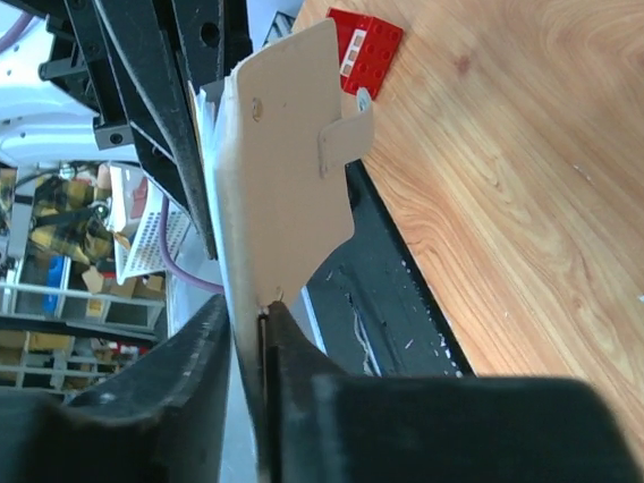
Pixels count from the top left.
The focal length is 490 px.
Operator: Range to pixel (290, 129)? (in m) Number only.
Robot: 0.164
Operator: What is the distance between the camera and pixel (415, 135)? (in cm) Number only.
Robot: 38.8
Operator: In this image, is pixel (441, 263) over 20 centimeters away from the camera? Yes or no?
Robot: Yes
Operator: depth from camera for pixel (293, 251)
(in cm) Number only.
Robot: 16.8
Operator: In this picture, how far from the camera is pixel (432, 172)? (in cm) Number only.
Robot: 36.3
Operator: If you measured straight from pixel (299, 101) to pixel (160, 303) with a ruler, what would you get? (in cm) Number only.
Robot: 420.9
